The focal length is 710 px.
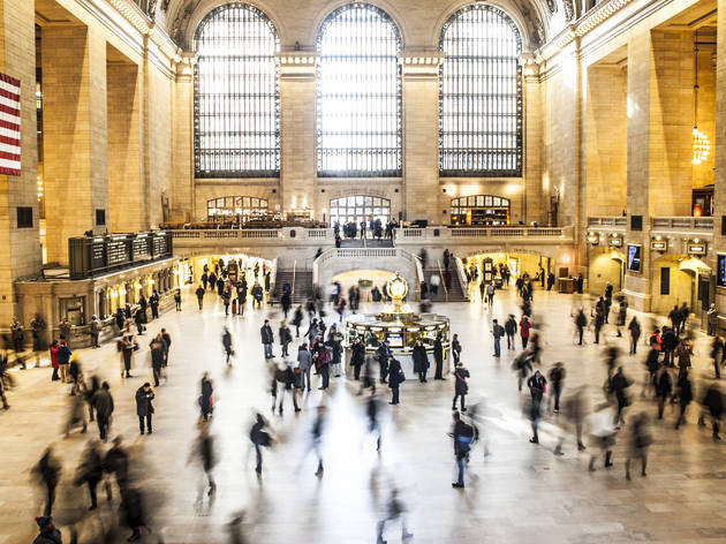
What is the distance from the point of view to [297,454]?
11773mm

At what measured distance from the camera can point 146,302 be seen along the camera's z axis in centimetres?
2717

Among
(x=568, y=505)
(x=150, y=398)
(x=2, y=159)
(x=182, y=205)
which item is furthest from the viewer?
(x=182, y=205)

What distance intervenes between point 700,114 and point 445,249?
14289mm

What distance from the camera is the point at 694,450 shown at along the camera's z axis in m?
11.9

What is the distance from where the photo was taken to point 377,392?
15.7 meters

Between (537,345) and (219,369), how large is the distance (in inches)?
312

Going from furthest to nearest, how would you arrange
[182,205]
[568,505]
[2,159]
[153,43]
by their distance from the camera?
[182,205]
[153,43]
[2,159]
[568,505]

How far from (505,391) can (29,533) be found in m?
10.1

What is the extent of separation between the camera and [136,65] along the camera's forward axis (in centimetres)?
3444

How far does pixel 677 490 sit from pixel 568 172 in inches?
1154

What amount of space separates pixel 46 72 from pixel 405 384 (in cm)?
2005

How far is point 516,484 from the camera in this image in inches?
412

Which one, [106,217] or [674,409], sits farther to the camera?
[106,217]

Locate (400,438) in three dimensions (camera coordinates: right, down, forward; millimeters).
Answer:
(665, 2955, 12633)

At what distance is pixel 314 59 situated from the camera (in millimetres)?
42250

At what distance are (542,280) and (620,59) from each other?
11.8m

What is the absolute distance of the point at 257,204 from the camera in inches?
1737

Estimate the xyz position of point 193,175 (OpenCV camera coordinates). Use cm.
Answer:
(-1040, -589, 4356)

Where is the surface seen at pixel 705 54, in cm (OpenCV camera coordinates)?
(1675, -1061, 3478)

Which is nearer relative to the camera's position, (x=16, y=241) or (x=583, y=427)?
(x=583, y=427)

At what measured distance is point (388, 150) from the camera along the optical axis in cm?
4416

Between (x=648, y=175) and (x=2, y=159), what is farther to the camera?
(x=648, y=175)
